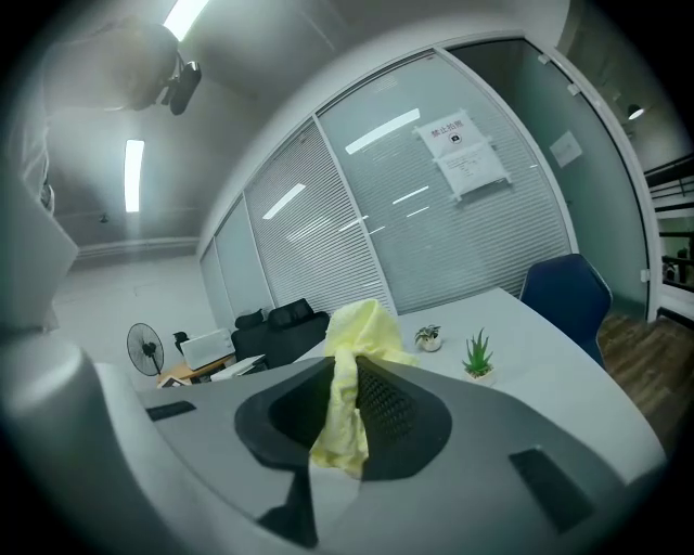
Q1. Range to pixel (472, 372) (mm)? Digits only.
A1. 246

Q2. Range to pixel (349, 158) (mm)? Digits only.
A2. 963

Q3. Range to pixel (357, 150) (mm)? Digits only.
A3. 927

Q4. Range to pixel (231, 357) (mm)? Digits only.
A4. 1327

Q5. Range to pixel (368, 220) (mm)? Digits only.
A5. 973

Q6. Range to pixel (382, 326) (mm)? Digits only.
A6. 122

